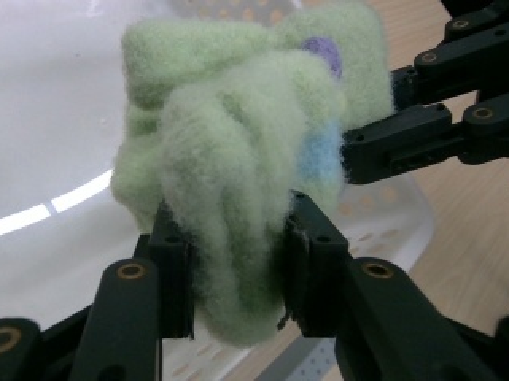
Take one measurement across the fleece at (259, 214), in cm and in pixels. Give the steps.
Actual size ≈ 8.1 cm
Endpoints: (240, 22), (272, 332)
Size in the image = √((272 - 240)² + (332 - 22)²) = 312 px
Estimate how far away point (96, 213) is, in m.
0.192
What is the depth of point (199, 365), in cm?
15.9
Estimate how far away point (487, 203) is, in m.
0.363
